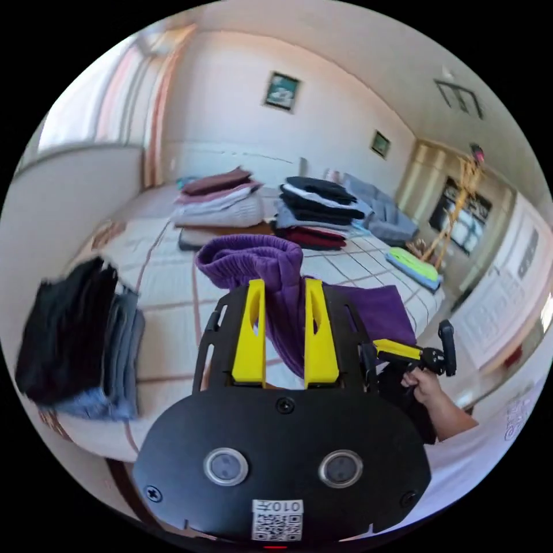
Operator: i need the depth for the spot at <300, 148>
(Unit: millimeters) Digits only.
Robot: 2131
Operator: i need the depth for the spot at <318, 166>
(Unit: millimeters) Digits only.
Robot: 2432
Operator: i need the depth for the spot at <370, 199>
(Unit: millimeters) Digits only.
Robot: 2833
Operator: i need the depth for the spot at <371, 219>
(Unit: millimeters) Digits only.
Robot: 2294
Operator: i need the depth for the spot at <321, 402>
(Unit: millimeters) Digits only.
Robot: 47
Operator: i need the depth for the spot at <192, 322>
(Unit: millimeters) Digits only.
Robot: 405
